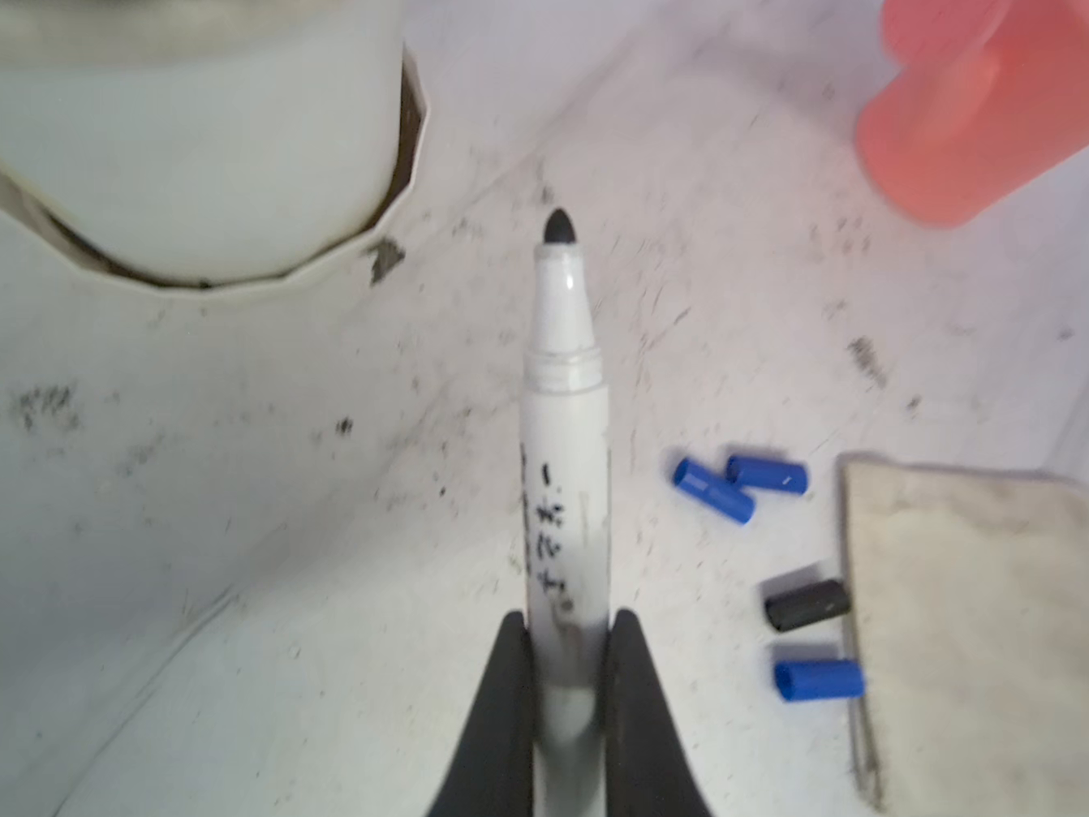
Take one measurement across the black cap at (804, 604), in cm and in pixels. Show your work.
Real size ≈ 3.7 cm
Edge pixels: (765, 617), (848, 591)
Size in pixels = √((848 − 765)² + (617 − 591)²) = 87 px
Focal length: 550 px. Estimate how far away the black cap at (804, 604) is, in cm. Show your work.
Distance = focal length × real size ÷ size in pixels = 550 × 3.7 ÷ 87 = 23.4 cm
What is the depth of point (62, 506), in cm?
18.3
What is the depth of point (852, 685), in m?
0.22
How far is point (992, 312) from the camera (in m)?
0.33
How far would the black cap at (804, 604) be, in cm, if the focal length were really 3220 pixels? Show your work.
Distance = focal length × real size ÷ size in pixels = 3220 × 3.7 ÷ 87 = 136.9 cm
